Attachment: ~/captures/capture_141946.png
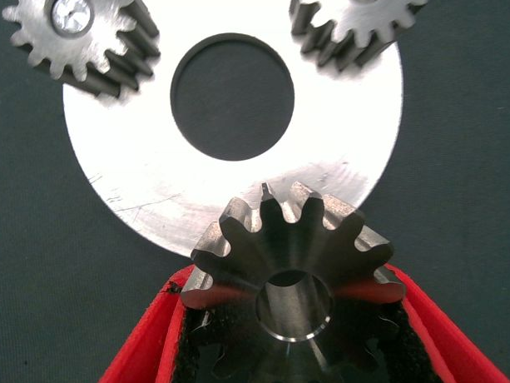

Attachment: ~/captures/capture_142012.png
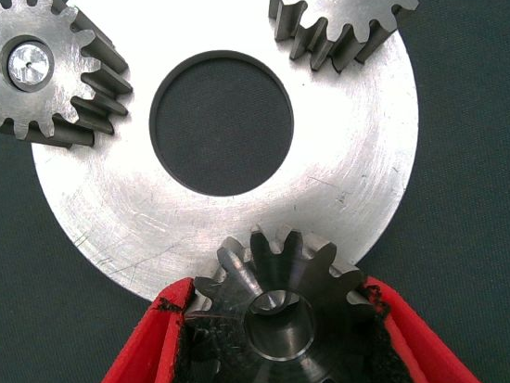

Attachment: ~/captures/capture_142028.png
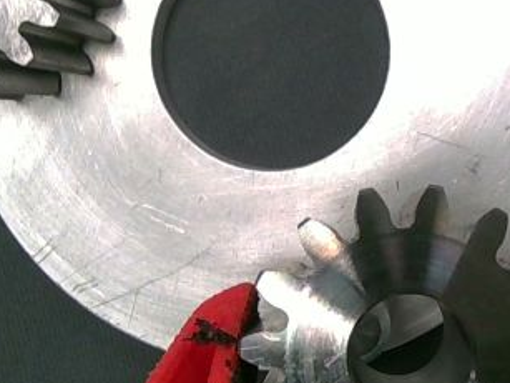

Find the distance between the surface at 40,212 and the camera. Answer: 15.0 centimetres.
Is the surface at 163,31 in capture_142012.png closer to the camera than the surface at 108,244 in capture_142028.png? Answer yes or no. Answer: Yes.
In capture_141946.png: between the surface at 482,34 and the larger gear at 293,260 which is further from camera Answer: The surface at 482,34.
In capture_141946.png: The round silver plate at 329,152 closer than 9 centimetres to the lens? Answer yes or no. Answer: No.
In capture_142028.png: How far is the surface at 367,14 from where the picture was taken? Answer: 14.0 centimetres.
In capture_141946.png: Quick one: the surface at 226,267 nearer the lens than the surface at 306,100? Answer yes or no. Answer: Yes.
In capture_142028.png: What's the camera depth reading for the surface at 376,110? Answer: 13.6 centimetres.
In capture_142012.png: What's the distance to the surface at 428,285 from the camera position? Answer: 13.9 centimetres.
